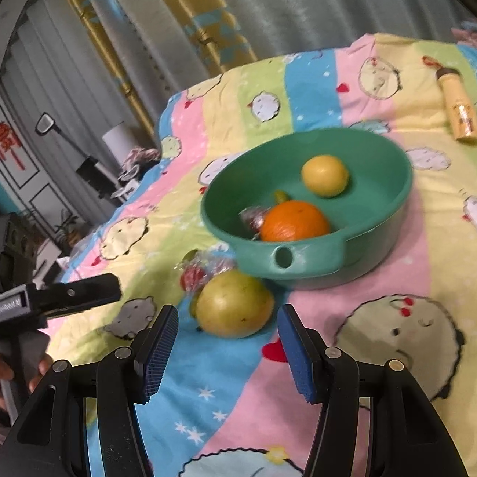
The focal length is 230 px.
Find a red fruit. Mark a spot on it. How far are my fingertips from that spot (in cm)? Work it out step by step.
Where the fingertips would meet: at (230, 313), depth ≈ 12.9 cm
Red fruit: at (190, 280), depth ≈ 23.0 cm
Ahead = object depth - fingertip depth = 23.0 - 12.9 = 10.1 cm
Right of the fingertips ≈ -4.0 cm
Down from the fingertips ≈ -0.6 cm
Straight-line distance = sqrt(ahead^2 + right^2 + down^2) = sqrt(10.1^2 + (-4.0)^2 + (-0.6)^2) = 10.9 cm
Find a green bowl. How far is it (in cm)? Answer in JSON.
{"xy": [376, 174], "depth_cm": 20.6}
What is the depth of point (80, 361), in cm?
23.6
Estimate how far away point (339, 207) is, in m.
0.242
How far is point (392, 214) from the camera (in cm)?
11.1
